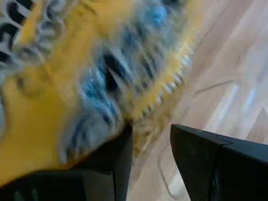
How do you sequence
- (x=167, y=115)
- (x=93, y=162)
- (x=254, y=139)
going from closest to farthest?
1. (x=93, y=162)
2. (x=167, y=115)
3. (x=254, y=139)

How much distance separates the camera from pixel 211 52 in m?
0.227

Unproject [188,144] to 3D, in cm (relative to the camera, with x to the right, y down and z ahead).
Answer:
(2.5, 2.0, 8.3)

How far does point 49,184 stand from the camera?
3.5cm

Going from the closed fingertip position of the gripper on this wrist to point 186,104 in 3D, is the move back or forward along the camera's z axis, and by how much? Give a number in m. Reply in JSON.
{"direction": "forward", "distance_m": 0.106}

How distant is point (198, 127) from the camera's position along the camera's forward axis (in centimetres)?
22.8

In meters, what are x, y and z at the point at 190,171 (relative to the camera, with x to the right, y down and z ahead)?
(0.025, 0.031, 0.079)

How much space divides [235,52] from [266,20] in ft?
0.291

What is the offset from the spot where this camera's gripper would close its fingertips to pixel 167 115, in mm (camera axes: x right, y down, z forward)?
(28, -3, 94)

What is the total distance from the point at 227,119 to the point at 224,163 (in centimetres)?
21.5

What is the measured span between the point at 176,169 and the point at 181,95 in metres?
0.090

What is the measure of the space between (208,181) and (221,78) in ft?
0.685

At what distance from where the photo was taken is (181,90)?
210 mm

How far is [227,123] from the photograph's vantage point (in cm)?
25.3

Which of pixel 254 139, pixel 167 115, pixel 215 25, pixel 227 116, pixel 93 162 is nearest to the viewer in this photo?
pixel 93 162

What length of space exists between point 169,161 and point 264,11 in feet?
0.871

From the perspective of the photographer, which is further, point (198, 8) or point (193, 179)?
point (198, 8)

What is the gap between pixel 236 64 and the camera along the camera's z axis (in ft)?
0.830

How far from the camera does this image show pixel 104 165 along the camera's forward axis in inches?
2.38

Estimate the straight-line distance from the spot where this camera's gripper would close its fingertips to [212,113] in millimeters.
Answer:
159

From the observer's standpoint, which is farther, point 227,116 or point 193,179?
point 227,116

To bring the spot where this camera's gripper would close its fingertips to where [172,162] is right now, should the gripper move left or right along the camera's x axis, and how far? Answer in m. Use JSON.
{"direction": "right", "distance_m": 0.036}

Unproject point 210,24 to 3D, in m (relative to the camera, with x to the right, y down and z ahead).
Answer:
(0.094, -0.094, 0.223)

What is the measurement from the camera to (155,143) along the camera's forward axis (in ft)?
0.652

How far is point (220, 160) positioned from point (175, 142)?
1.26 inches

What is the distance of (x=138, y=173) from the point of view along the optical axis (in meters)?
0.191
